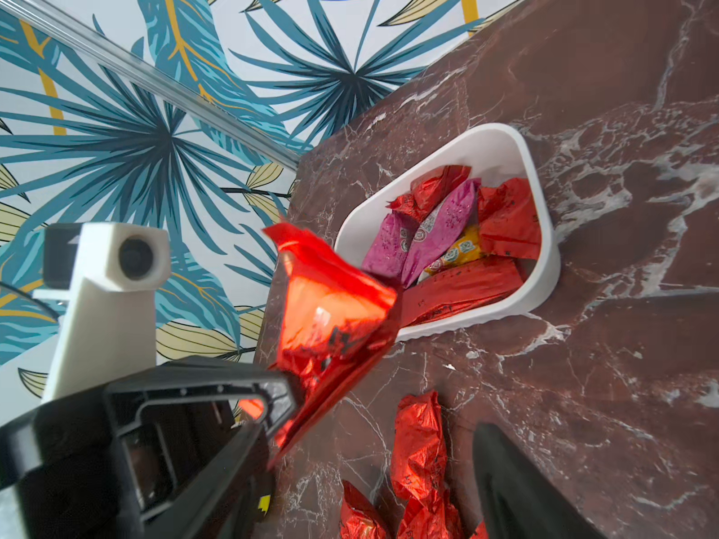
to get to the red tea bag at pixel [331, 317], which way does the gripper go and how far on each axis
Answer in inches.
=> left by 0.5, up by 1.0, forward by 0.9
